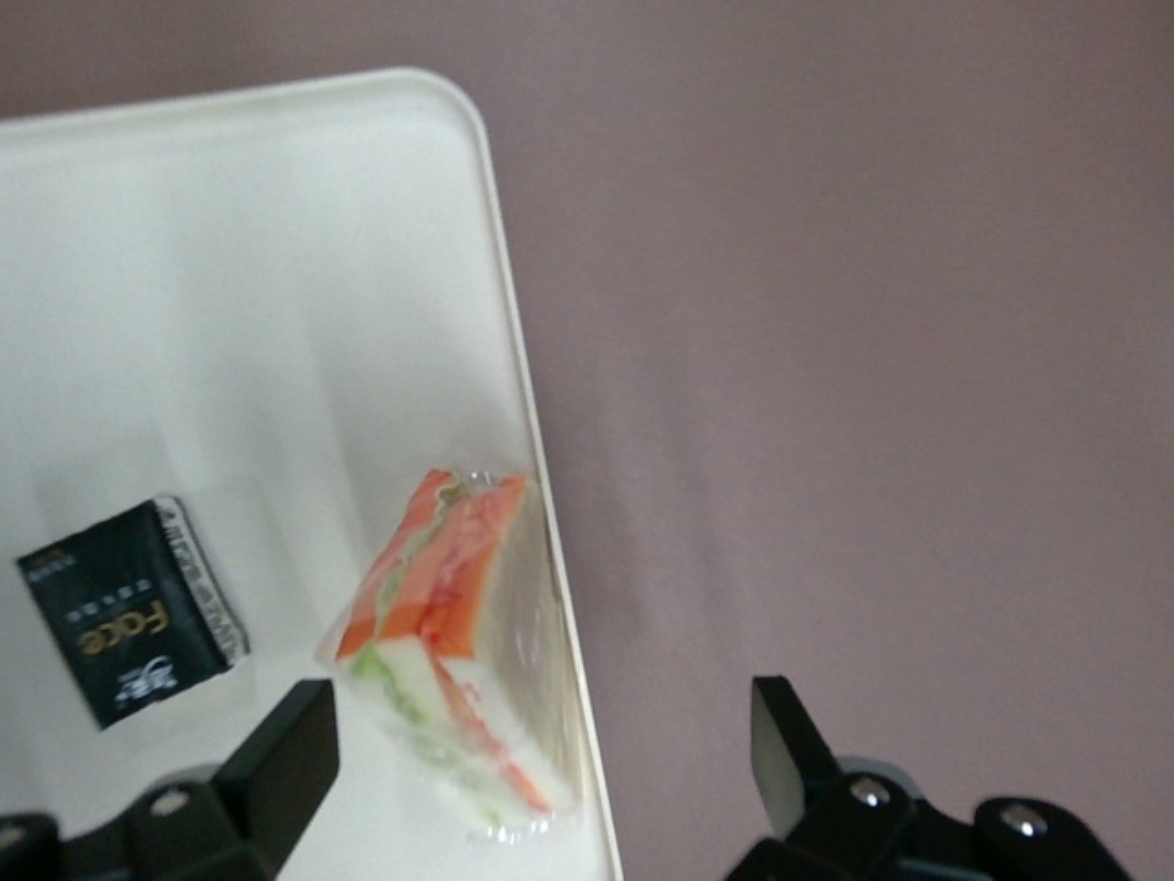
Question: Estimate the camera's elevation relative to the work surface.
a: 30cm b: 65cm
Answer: a

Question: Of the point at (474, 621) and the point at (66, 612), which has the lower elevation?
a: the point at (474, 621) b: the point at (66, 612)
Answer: b

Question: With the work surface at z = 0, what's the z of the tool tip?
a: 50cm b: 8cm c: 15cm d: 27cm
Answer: c

